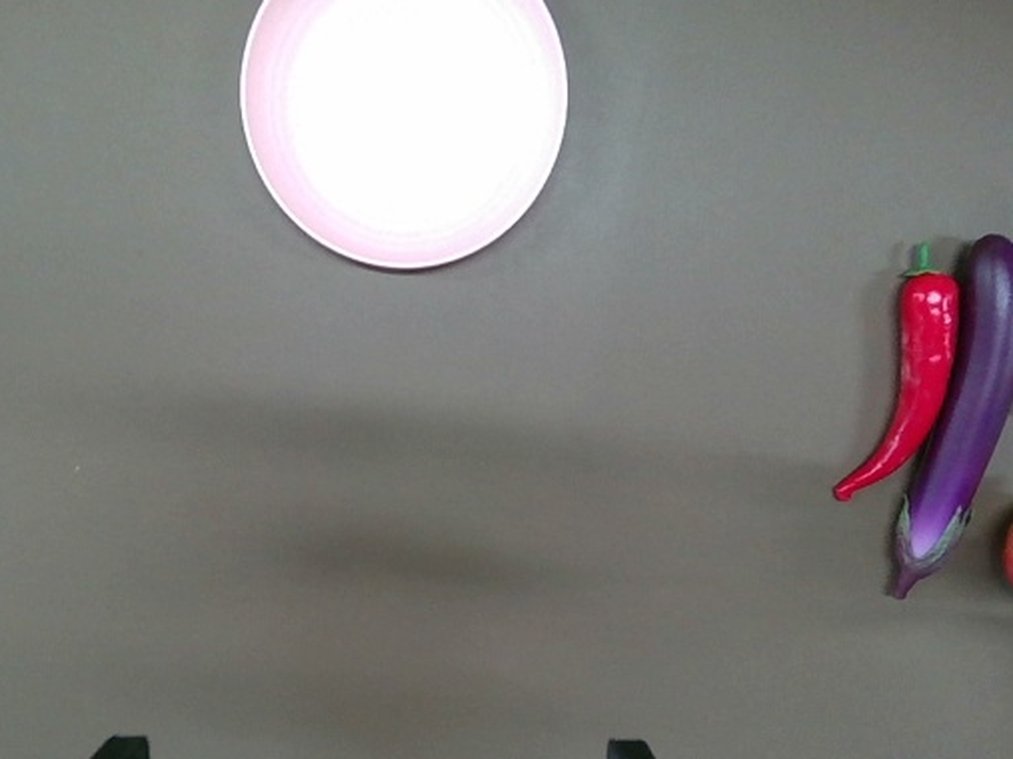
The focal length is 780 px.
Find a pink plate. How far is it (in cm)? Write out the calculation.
Location: (404, 94)
Edge pixels: (244, 121), (564, 121)
Apparent size = 564 − 244 = 320 px
Physical size ≈ 19.5 cm
Depth = focal length × physical size ÷ apparent size = 780 × 19.5 ÷ 320 = 47.5 cm
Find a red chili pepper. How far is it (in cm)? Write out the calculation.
Location: (928, 298)
Edge pixels: (875, 482), (945, 274)
Apparent size = √((945 − 875)² + (482 − 274)²) = 219 px
Physical size ≈ 14.1 cm
Depth = focal length × physical size ÷ apparent size = 780 × 14.1 ÷ 219 = 50.2 cm
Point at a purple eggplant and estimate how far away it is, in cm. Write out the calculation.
Location: (998, 294)
Edge pixels: (926, 576), (1012, 243)
Apparent size = √((1012 − 926)² + (576 − 243)²) = 344 px
Physical size ≈ 22.3 cm
Depth = focal length × physical size ÷ apparent size = 780 × 22.3 ÷ 344 = 50.6 cm
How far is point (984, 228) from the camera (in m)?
0.503
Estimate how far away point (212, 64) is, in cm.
48.4
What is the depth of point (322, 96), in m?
0.478
